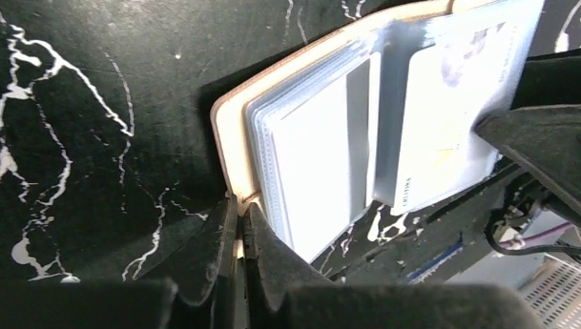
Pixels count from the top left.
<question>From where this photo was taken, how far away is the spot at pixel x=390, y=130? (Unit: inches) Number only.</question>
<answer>6.8</answer>
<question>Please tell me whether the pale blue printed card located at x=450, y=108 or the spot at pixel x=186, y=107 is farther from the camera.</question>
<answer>pale blue printed card located at x=450, y=108</answer>
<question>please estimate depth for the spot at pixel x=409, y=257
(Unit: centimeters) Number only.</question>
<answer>32.8</answer>
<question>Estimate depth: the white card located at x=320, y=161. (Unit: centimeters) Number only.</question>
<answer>15.3</answer>
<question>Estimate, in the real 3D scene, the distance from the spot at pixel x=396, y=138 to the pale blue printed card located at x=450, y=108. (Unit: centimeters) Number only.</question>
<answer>2.6</answer>
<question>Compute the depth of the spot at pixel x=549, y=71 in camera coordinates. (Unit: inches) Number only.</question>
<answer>8.2</answer>
